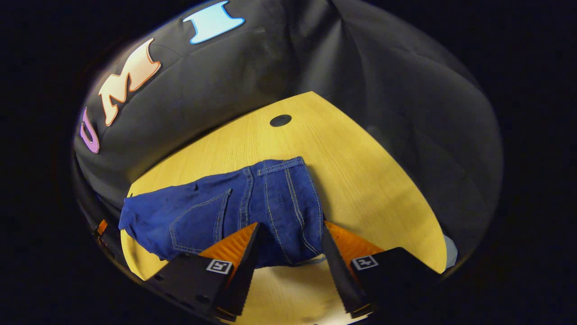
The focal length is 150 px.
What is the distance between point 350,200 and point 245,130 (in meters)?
0.32

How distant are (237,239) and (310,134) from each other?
0.793 feet

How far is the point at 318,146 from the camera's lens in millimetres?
246

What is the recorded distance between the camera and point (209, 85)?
1.058 ft

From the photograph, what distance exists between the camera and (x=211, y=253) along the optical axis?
75mm

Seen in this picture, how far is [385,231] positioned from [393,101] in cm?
56.3

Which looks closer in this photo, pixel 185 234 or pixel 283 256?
pixel 283 256

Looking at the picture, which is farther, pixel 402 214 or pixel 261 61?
pixel 261 61

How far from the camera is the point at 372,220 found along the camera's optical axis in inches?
5.27

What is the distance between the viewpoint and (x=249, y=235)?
0.11 metres

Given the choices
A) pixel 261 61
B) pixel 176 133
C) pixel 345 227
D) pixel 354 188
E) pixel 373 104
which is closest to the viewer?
pixel 345 227

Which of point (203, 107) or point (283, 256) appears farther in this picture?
point (203, 107)

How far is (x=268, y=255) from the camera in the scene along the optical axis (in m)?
0.12

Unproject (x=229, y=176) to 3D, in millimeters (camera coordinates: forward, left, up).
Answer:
(213, 92, -19)

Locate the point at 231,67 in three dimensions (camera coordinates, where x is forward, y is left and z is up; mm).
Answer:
(305, 167, 325)

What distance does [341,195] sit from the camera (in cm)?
17.0

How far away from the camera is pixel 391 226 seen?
0.394 feet

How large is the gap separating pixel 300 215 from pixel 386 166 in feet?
0.47

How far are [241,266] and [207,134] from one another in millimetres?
491

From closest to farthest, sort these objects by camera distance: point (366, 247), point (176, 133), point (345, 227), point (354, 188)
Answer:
point (366, 247) → point (345, 227) → point (354, 188) → point (176, 133)

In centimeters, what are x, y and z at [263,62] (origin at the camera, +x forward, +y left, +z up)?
(33.4, 7.8, 35.8)

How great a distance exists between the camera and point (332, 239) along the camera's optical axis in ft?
0.32

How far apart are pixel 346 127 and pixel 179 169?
1.532 feet
